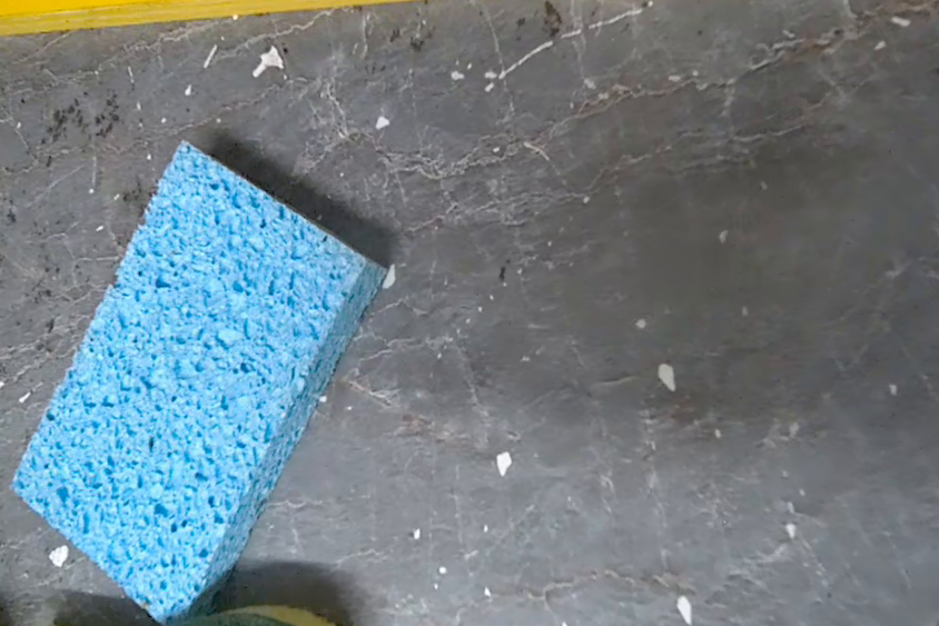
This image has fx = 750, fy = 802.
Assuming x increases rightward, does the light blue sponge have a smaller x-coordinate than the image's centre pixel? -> Yes.
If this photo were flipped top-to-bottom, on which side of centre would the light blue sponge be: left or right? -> Left.
